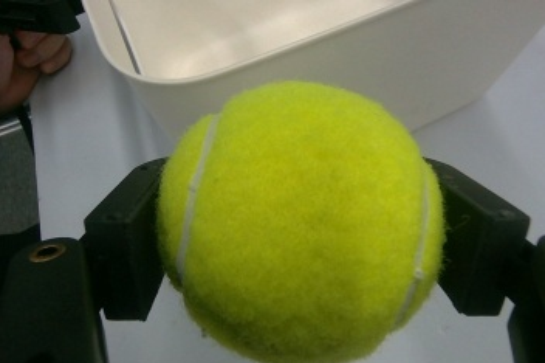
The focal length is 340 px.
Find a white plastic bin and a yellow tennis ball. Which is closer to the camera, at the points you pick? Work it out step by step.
White plastic bin: at (324, 47), depth ≈ 12.6 cm
Yellow tennis ball: at (301, 225), depth ≈ 6.2 cm
Comparison: 6.2 < 12.6
Closer to the camera: yellow tennis ball
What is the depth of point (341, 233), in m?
0.062
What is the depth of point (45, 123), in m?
0.310
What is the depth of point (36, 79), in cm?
32.5
